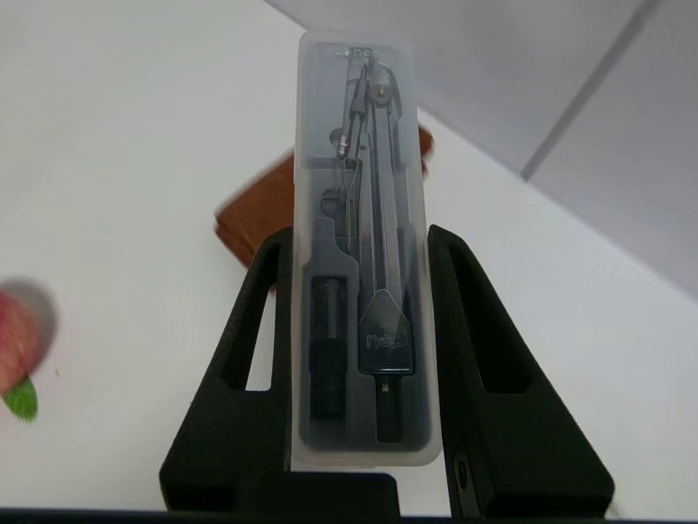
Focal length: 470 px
**Question:** Depth to the point at <315, 341>, please.
A. 8.7 cm B. 5.6 cm
**Answer:** A

**Question:** Depth to the point at <331, 380>, please.
A. 15.6 cm B. 8.5 cm
**Answer:** B

**Question:** Depth to the point at <251, 407>, please.
A. 11.9 cm B. 6.0 cm
**Answer:** B

**Question:** Depth to the point at <10, 83>, please.
A. 5.3 cm B. 43.4 cm C. 10.6 cm D. 21.5 cm
**Answer:** B

**Question:** Depth to the point at <430, 218>, please.
A. 87.2 cm B. 42.2 cm C. 180.1 cm D. 20.4 cm
**Answer:** B

